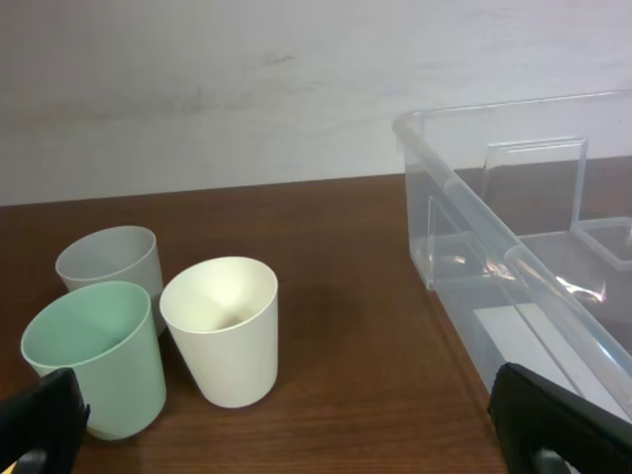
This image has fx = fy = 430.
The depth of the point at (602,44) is 543 mm.
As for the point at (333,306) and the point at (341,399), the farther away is the point at (333,306).
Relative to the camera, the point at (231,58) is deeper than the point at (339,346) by 203 mm.
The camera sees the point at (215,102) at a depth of 571 mm.
